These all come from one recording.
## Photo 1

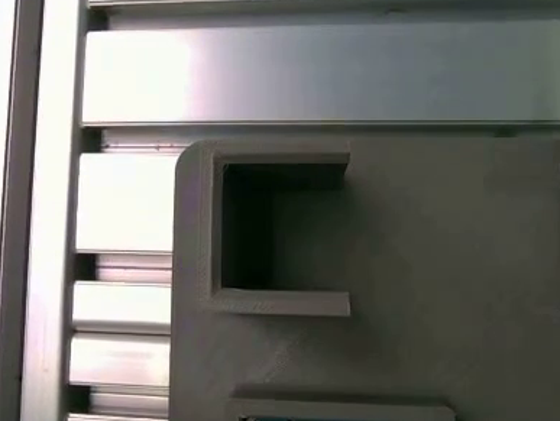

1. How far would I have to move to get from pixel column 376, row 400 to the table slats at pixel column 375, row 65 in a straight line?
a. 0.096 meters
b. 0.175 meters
a.
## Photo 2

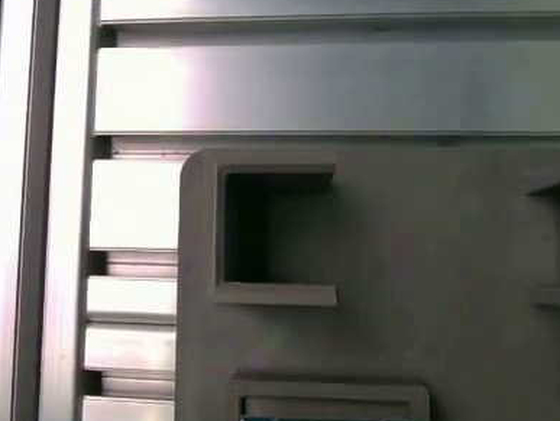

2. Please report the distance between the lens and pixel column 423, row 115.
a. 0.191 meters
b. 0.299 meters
a.
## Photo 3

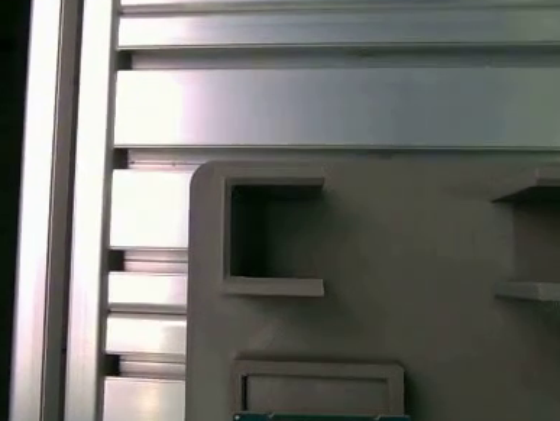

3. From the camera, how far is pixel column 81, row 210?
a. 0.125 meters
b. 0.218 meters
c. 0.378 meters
b.
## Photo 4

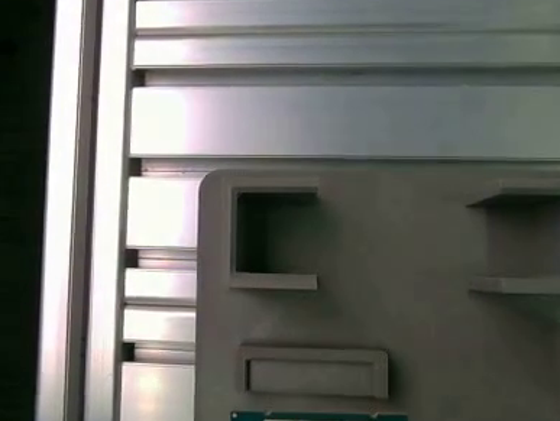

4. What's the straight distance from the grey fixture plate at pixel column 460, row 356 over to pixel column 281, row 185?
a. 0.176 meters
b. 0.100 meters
b.
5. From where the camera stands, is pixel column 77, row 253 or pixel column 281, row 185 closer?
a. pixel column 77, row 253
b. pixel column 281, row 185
b.
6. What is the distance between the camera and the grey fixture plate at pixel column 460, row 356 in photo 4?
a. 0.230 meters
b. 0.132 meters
a.
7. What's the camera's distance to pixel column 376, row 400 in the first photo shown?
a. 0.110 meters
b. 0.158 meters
b.
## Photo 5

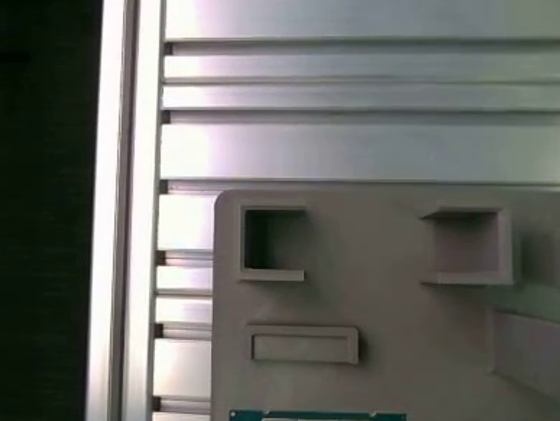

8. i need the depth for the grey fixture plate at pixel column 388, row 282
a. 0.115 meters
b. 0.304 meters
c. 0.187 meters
b.
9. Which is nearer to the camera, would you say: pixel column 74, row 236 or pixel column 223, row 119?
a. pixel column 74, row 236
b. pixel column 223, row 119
b.
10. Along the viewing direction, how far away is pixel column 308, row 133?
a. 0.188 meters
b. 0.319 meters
b.
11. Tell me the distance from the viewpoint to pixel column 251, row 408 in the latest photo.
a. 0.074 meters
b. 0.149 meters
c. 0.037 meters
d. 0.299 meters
d.
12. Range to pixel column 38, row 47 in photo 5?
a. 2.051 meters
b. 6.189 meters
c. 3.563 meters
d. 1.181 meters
d.
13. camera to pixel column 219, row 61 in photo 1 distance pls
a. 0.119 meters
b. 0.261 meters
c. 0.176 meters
c.
